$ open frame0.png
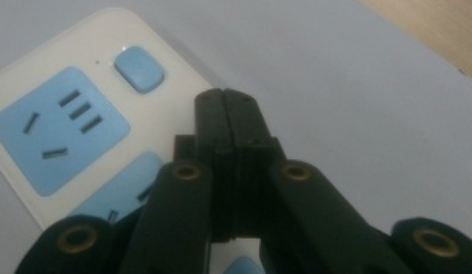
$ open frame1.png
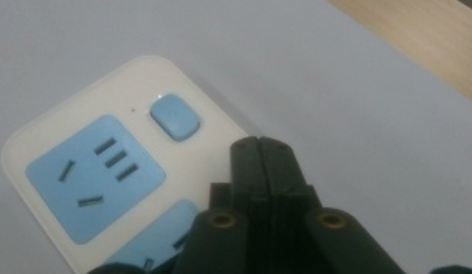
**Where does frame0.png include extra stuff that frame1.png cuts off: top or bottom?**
Bottom

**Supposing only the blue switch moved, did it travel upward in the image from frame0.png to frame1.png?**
No

